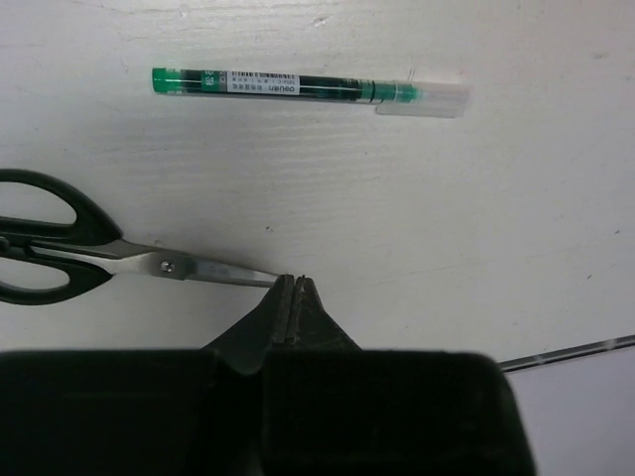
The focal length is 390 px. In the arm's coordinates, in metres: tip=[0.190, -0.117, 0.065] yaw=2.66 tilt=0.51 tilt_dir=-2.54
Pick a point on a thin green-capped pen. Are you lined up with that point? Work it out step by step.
Thin green-capped pen: pixel (433, 99)
Where the gripper would land: (272, 228)
Error right in the picture ~ 0.079 m
Error up in the picture ~ 0.061 m
Picture right, in the arm's axes = (cos(yaw), sin(yaw)) = (cos(2.66), sin(2.66)) = (-0.886, 0.463)
Picture up, in the arm's axes = (-sin(yaw), cos(yaw)) = (-0.463, -0.886)
Move = error right * picture right + error up * picture up = 0.079 * (-0.886, 0.463) + 0.061 * (-0.463, -0.886) = (-0.098, -0.017) m
Goal = tip + move = (0.190, -0.117) + (-0.098, -0.017) = (0.092, -0.134) m
Length of the move = sqrt((-0.098)**2 + (-0.017)**2) = 0.099 m
Lined up (within 0.02 m)? 0.099 >= 0.02, so no
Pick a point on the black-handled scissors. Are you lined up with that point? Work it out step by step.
Black-handled scissors: pixel (86, 248)
Where the gripper would land: (272, 228)
Error right in the picture ~ -0.086 m
Error up in the picture ~ 0.001 m
Picture right, in the arm's axes = (cos(yaw), sin(yaw)) = (cos(2.66), sin(2.66)) = (-0.886, 0.463)
Picture up, in the arm's axes = (-sin(yaw), cos(yaw)) = (-0.463, -0.886)
Move = error right * picture right + error up * picture up = -0.086 * (-0.886, 0.463) + 0.001 * (-0.463, -0.886) = (0.076, -0.041) m
Goal = tip + move = (0.190, -0.117) + (0.076, -0.041) = (0.266, -0.158) m
Length of the move = sqrt(0.076**2 + (-0.041)**2) = 0.086 m
Lined up (within 0.02 m)? 0.086 >= 0.02, so no
